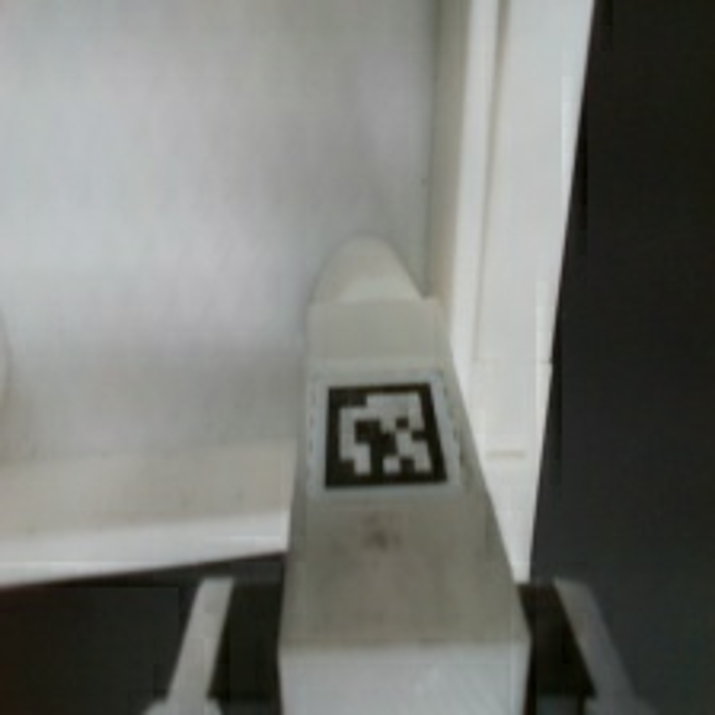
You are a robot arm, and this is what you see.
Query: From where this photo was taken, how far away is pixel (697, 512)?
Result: Its depth is about 18.5cm.
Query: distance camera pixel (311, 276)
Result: It's 14.7cm away.
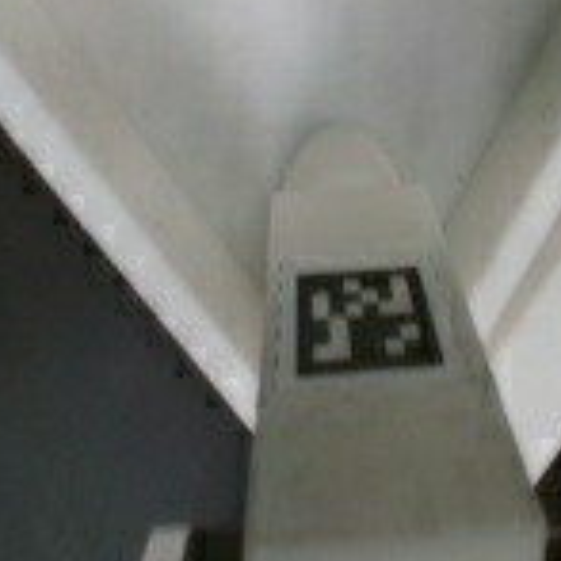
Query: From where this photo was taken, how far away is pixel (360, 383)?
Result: Its depth is about 8.0cm.
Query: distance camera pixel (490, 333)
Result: It's 12.8cm away.
